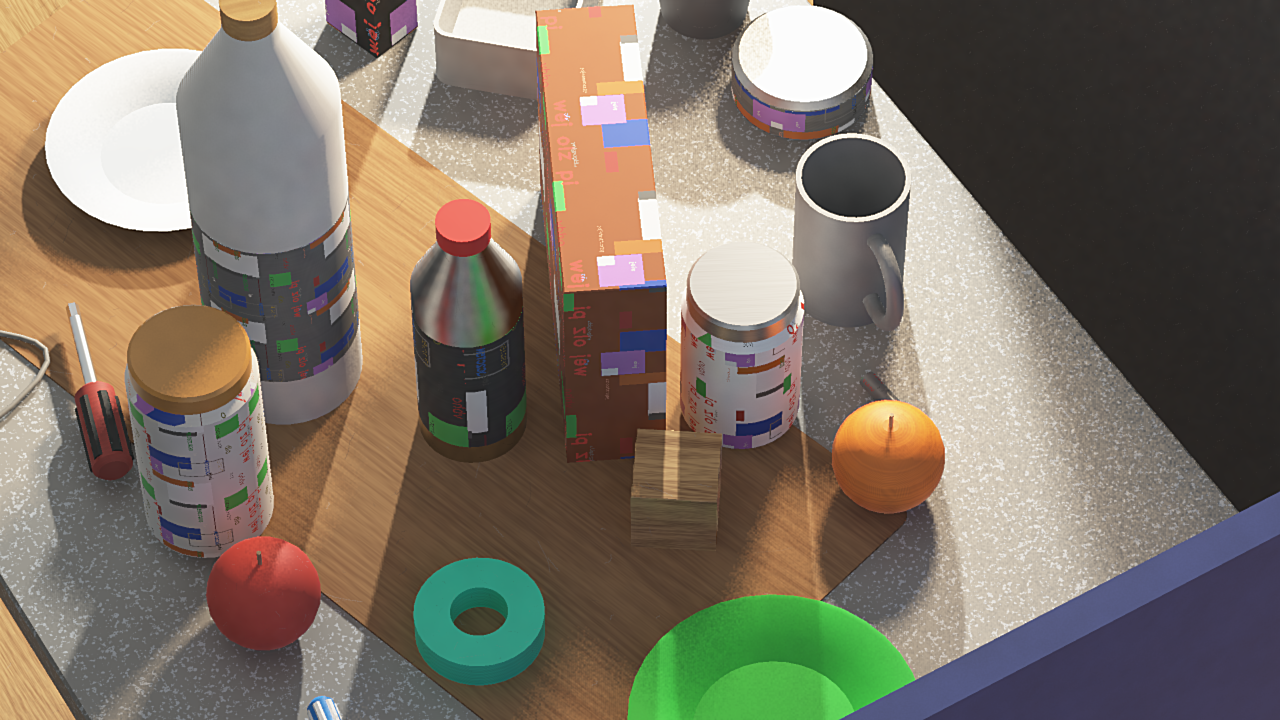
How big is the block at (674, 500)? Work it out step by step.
Real size ≈ 6.6 cm
Endpoints: (672, 548), (679, 431)
Size in the image = √((679 − 672)² + (548 − 431)²) = 117 px
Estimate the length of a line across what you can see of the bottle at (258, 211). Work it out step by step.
Real size ≈ 8.7 cm
Endpoints: (190, 217), (349, 204)
Size in the image = √((349 − 190)² + (217 − 204)²) = 160 px
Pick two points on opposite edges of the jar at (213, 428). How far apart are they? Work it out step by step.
Real size ≈ 7.1 cm
Endpoints: (134, 438), (264, 423)
Size in the image = √((264 − 134)² + (438 − 423)²) = 131 px
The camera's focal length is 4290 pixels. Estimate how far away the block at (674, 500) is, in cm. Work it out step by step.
Depth = focal length × real size / size in the image = 4290 × 6.6 / 117 = 242.0 cm
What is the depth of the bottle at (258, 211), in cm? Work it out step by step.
Depth = focal length × real size / size in the image = 4290 × 8.7 / 160 = 233.3 cm
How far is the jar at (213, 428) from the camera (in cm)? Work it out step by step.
Depth = focal length × real size / size in the image = 4290 × 7.1 / 131 = 232.5 cm
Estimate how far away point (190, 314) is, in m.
2.313
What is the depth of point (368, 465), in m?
2.435
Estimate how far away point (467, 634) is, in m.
2.341
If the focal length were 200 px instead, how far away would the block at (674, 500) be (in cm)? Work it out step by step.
Depth = focal length × real size / size in the image = 200 × 6.6 / 117 = 11.3 cm
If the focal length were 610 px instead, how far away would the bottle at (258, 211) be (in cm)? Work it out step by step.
Depth = focal length × real size / size in the image = 610 × 8.7 / 160 = 33.2 cm
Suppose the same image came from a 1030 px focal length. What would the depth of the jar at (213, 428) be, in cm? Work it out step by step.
Depth = focal length × real size / size in the image = 1030 × 7.1 / 131 = 55.8 cm
